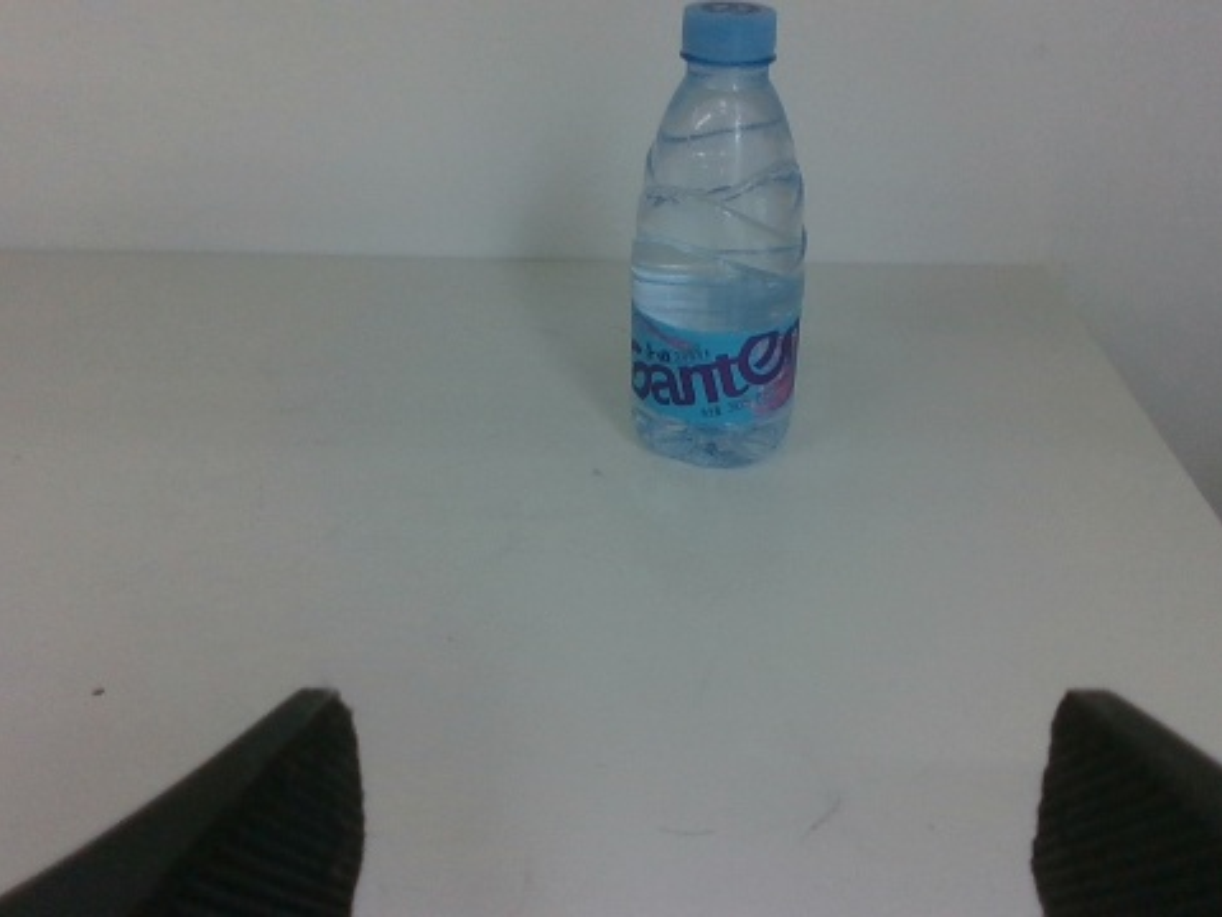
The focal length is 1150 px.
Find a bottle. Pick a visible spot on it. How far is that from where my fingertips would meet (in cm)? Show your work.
Where the fingertips would meet: at (710, 764), depth ≈ 11.9 cm
Bottle: at (716, 258), depth ≈ 41.1 cm
Forward = object depth - fingertip depth = 41.1 - 11.9 = 29.2 cm
Right of the fingertips ≈ 1.8 cm
Down from the fingertips ≈ -10.3 cm
Distance = √(forward² + right² + down²) = √(29.2² + 1.8² + (-10.3)²) = 31.0 cm
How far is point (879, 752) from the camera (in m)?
0.327
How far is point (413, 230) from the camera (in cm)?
64.2
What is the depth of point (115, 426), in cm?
48.4
